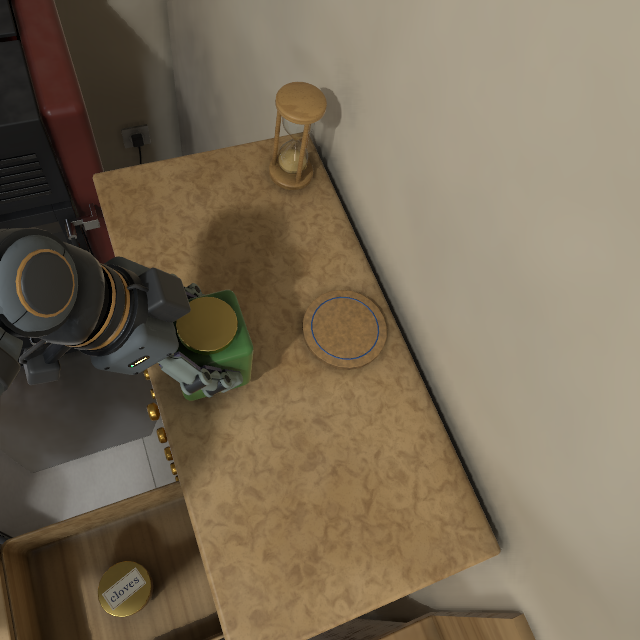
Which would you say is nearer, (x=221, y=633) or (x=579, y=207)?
(x=579, y=207)

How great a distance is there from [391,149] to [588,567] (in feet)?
1.374

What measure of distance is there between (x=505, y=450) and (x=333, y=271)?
282 mm

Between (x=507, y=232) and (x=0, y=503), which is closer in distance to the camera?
(x=507, y=232)

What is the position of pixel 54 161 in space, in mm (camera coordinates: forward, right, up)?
(1168, -509, 304)

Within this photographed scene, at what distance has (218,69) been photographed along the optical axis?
1.235 metres

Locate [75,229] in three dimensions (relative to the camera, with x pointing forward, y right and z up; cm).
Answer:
(135.2, -54.3, 20.1)

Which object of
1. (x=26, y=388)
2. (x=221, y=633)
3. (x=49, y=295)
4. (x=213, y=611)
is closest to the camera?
(x=49, y=295)

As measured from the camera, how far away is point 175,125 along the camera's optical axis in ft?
6.466

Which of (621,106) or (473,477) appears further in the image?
(473,477)

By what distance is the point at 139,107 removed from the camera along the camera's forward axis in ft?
6.070

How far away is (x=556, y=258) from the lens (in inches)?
16.80

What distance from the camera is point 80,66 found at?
1.649m

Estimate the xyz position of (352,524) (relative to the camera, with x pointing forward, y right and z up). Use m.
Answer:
(0.599, 0.032, -0.201)

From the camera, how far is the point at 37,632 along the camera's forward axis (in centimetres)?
61.9

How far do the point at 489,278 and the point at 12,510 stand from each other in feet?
5.386

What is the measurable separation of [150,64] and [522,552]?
1.627 metres

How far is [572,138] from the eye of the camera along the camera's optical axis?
15.02 inches

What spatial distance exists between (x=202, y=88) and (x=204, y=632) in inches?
47.10

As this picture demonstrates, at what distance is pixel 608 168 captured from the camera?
0.361 metres

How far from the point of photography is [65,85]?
3.631 feet

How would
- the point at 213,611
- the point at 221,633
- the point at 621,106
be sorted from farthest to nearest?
the point at 213,611
the point at 221,633
the point at 621,106

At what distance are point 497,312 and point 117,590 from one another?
474mm
